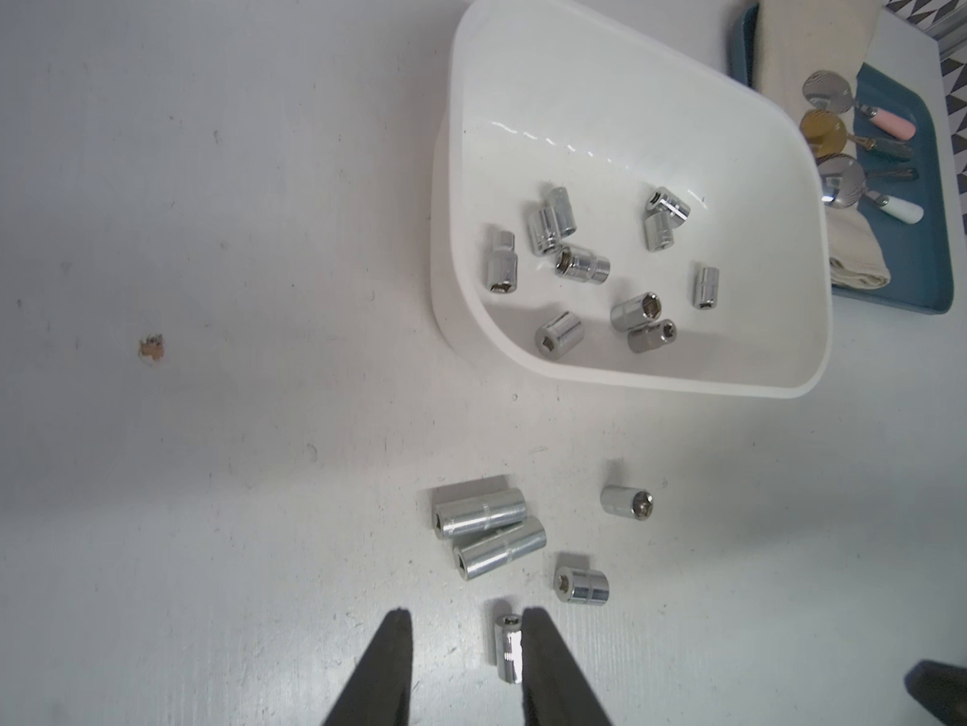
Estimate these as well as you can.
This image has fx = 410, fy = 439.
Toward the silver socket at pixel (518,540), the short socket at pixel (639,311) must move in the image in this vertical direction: down.
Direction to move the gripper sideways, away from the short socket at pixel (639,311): left.
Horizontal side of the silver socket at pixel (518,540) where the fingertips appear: left
